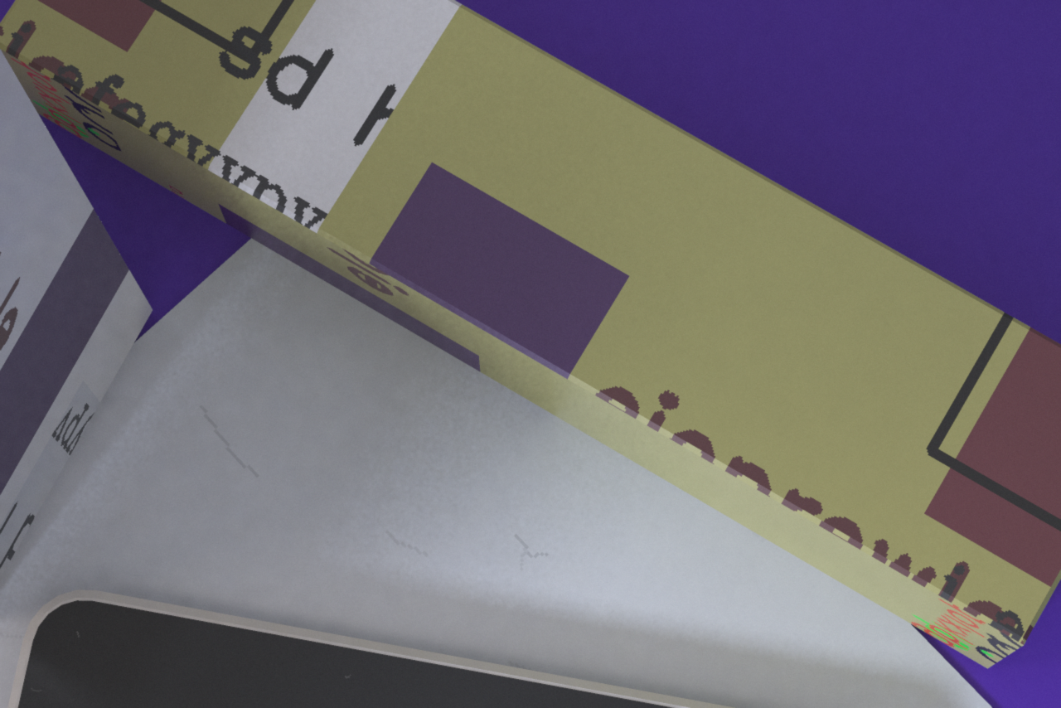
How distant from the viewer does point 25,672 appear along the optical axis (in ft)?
1.49

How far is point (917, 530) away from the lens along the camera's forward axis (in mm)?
431

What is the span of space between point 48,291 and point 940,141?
6.49 inches

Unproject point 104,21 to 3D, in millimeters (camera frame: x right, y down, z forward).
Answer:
(-70, -55, 450)

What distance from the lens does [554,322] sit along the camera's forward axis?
1.440ft

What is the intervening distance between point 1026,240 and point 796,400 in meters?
0.07

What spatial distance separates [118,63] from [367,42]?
4.1 cm

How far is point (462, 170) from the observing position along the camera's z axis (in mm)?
444

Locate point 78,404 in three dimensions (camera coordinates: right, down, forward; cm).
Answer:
(-7.6, 0.9, 45.9)

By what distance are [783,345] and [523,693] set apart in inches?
2.87

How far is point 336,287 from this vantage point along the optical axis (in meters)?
0.48

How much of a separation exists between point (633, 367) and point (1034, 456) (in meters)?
0.07

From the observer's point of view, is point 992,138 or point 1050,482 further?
point 992,138

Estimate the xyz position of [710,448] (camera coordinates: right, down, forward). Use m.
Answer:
(0.029, 0.015, 0.434)

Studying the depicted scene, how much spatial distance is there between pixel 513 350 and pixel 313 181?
0.04 meters

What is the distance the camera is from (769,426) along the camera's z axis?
0.43 m

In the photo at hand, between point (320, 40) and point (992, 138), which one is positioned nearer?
point (320, 40)

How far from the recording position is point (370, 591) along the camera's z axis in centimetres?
46.6

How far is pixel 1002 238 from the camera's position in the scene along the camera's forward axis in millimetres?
480

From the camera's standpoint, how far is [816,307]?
43.9cm
